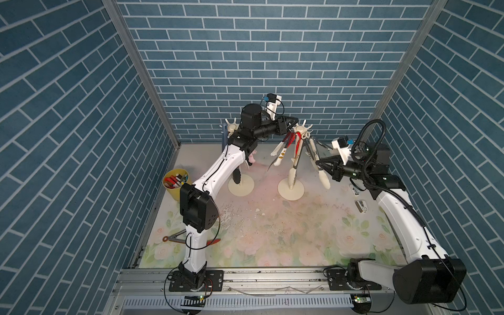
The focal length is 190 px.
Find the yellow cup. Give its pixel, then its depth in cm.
(173, 172), 91.0 cm
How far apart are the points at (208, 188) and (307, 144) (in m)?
0.410
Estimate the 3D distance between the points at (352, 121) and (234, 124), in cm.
75.7
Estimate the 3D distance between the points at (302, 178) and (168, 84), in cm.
84.7
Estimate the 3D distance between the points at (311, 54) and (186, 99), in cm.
65.6
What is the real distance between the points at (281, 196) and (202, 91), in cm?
67.7
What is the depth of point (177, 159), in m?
1.149
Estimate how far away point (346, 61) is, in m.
0.886
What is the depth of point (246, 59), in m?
0.872
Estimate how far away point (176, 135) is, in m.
1.218
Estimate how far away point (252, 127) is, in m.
0.633
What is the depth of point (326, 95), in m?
1.016
